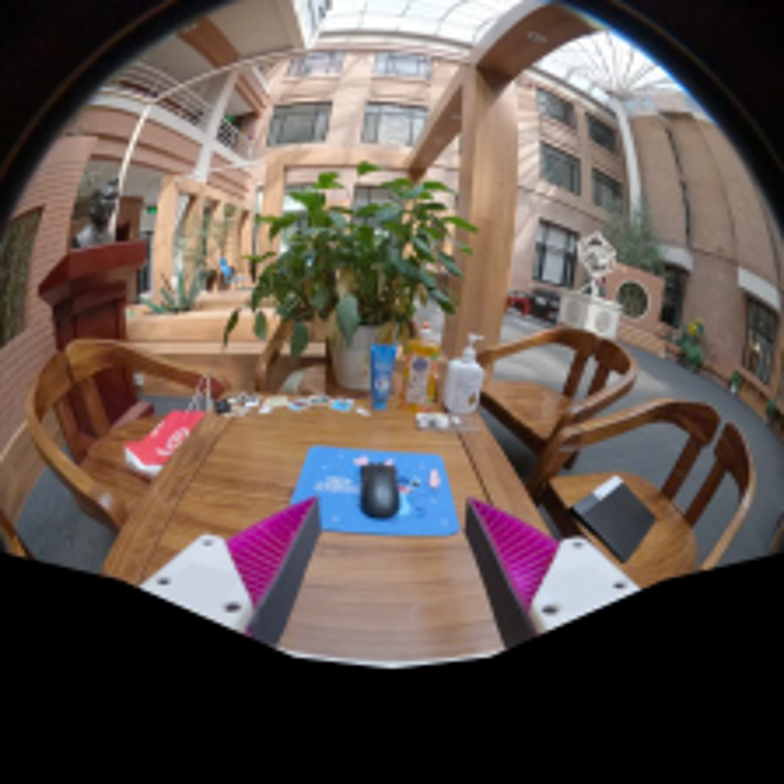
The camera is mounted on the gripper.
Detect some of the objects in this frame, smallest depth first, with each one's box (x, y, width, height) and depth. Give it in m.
- black computer mouse: [360, 462, 39, 56]; 0.425 m
- blue mouse pad: [290, 444, 168, 92]; 0.508 m
- black notebook: [574, 476, 80, 84]; 0.617 m
- red paper bag: [126, 410, 77, 70]; 0.654 m
- orange bottle: [399, 322, 42, 91]; 0.692 m
- blue tube: [371, 343, 25, 67]; 0.702 m
- white pump bottle: [444, 332, 39, 81]; 0.725 m
- wooden chair: [476, 326, 161, 129]; 1.154 m
- white sculpture: [578, 231, 38, 67]; 4.647 m

